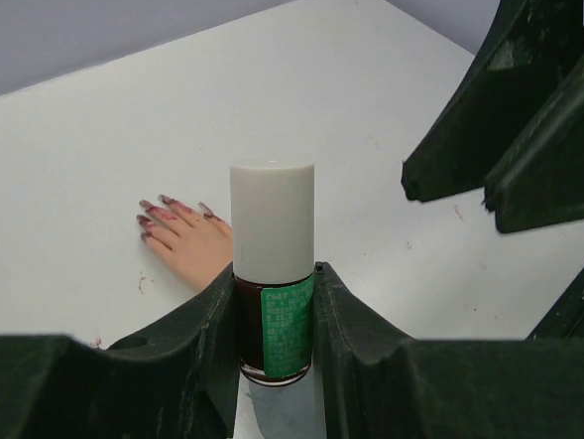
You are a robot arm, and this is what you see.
depth of point (226, 0)
[centimeters] 72.1
Would point (479, 276) be more than 30 centimeters from the camera in this shot? Write 1 for yes and 0 for no. 1
In this picture, how far from the camera is point (239, 212), in centimeters? 9.9
Point (281, 247) — depth, in centimeters? 10.0
From point (479, 276), how far is point (157, 176), in centimeters? 42.8
